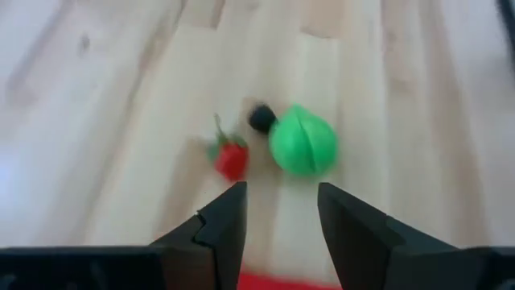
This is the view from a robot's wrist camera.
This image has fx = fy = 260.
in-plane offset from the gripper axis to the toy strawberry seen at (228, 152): Left by 37 millimeters; down by 24 millimeters.
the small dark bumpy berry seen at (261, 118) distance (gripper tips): 145 millimeters.
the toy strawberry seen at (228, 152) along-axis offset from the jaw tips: 109 millimeters.
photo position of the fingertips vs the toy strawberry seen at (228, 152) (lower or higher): Lower.
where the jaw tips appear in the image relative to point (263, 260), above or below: Above.
